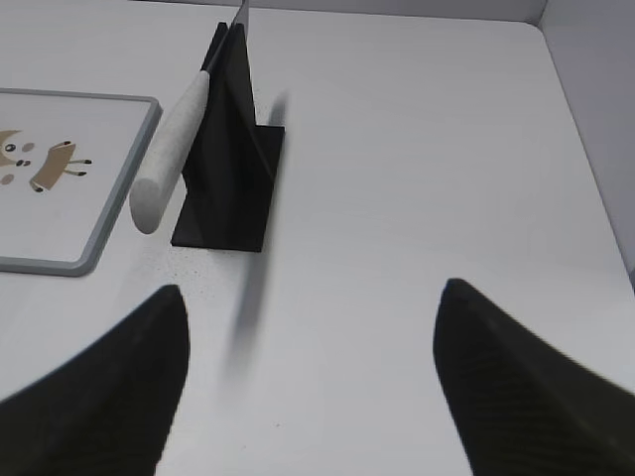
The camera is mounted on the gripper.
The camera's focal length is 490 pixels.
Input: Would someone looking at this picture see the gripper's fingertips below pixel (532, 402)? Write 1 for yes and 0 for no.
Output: 0
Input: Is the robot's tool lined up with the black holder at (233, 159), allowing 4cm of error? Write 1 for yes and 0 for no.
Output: 0
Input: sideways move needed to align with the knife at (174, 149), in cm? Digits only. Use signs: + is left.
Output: 7.9
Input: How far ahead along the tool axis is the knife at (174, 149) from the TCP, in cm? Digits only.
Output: 18.0
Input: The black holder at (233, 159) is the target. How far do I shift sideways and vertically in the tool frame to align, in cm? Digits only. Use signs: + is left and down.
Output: [6.2, 4.9]
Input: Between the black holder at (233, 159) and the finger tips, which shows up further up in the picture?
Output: the black holder at (233, 159)
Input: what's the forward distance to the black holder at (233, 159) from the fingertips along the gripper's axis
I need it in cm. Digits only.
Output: 29.3
